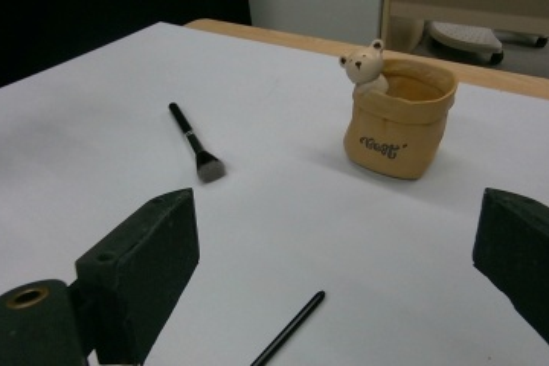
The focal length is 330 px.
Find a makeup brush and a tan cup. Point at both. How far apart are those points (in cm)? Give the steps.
Makeup brush: at (211, 170), depth ≈ 29.4 cm
Tan cup: at (397, 125), depth ≈ 24.6 cm
Offset across the image ≈ 15.5 cm
Depth offset = 29.4 − 24.6 = 4.8 cm
Straight-line distance = √(offset across the image² + depth offset²) = √(15.5² + 4.8²) = 16.2 cm
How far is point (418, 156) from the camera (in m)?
0.262
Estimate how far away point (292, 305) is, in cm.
21.0
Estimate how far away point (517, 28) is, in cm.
121.1
